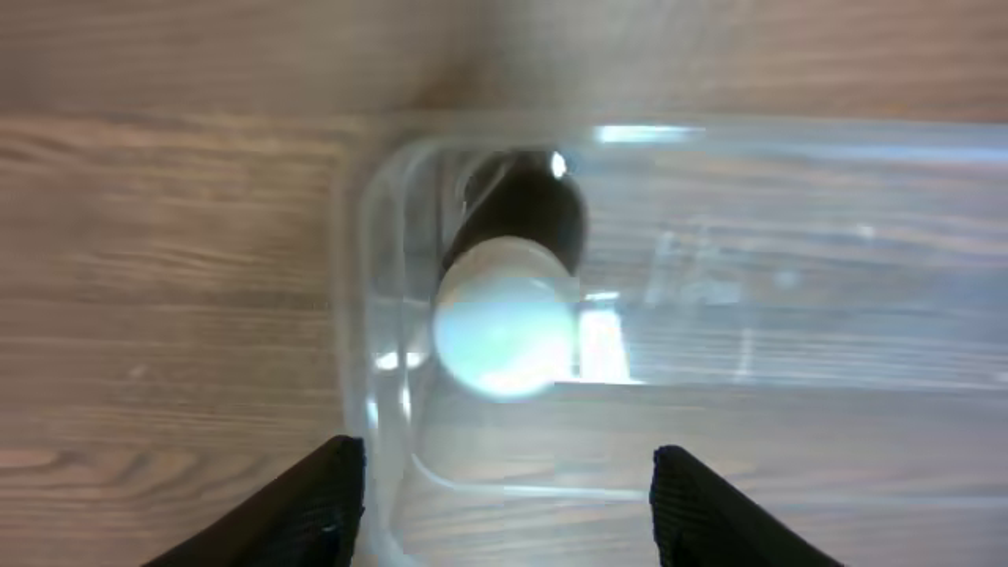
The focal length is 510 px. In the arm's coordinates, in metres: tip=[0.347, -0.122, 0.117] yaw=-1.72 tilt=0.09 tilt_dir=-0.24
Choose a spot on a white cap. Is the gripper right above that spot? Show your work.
White cap: pixel (504, 315)
Spot straight below the gripper: (502, 252)
Offset right in the image ≈ 0.000 m
Offset up in the image ≈ 0.024 m (measured parallel to the ground, though from here the point appears below the landing spot)
Image right, in the arm's axes = (cos(yaw), sin(yaw)) = (cos(-1.72), sin(-1.72)) = (-0.149, -0.989)
Image up, in the arm's axes = (-sin(yaw), cos(yaw)) = (0.989, -0.149)
Move = offset right * image right + offset up * image up = 0.000 * (-0.149, -0.989) + 0.024 * (0.989, -0.149) = (0.024, -0.004) m
Target = tip + move = (0.347, -0.122) + (0.024, -0.004) = (0.371, -0.126) m
Length of the move = sqrt(0.024^2 + (-0.004)^2) = 0.024 m
Lined up (within 0.02 m)? 0.024 >= 0.02, so no
